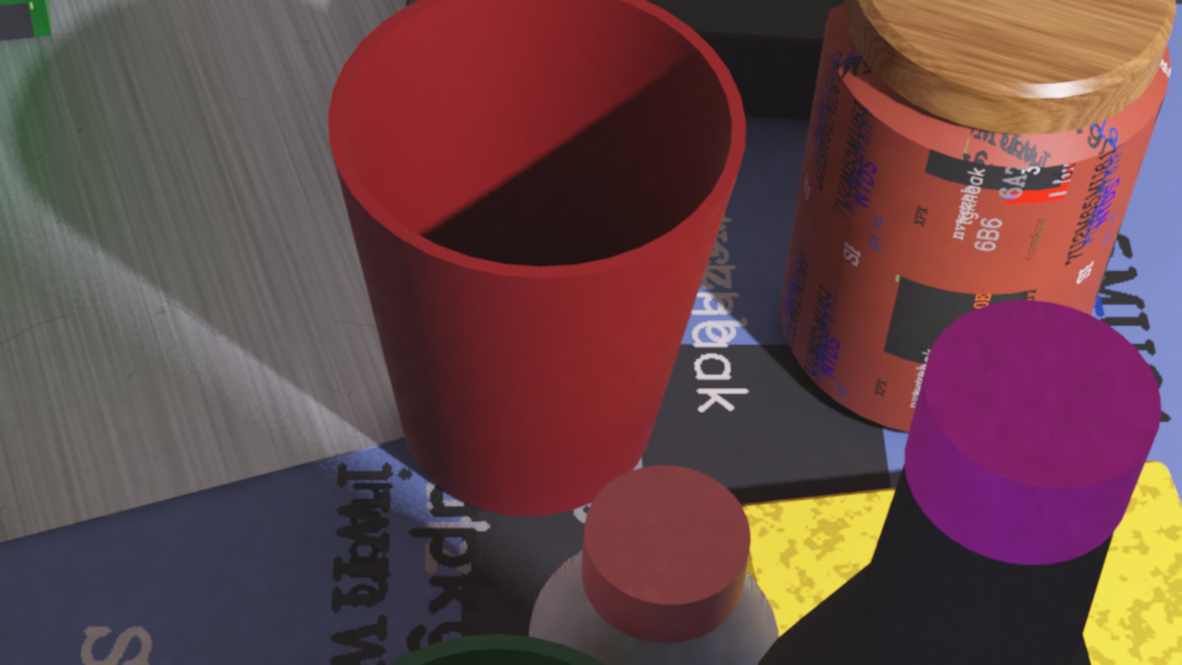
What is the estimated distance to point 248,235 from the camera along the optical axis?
0.60 meters

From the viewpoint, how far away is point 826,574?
20.19 inches

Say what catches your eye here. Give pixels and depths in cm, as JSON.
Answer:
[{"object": "cup", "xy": [536, 186], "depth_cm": 55.7}]

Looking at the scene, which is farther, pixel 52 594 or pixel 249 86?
pixel 249 86

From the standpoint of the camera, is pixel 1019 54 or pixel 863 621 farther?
pixel 1019 54

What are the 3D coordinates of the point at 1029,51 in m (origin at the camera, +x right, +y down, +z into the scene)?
(0.093, -0.059, 0.485)

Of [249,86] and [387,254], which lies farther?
[249,86]

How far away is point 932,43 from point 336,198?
192 mm

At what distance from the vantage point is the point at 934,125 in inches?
19.40

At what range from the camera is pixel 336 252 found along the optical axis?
0.60 meters

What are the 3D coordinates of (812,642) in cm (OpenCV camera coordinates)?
(3.3, 4.7, 34.6)

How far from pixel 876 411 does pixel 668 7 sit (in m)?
0.13

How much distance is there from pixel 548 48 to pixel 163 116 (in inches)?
5.83

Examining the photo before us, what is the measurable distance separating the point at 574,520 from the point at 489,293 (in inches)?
3.98

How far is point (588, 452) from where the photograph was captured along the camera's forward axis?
1.741ft

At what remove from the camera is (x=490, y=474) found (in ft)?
1.76

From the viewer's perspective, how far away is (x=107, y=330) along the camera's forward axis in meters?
0.58

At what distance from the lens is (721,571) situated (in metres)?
0.41
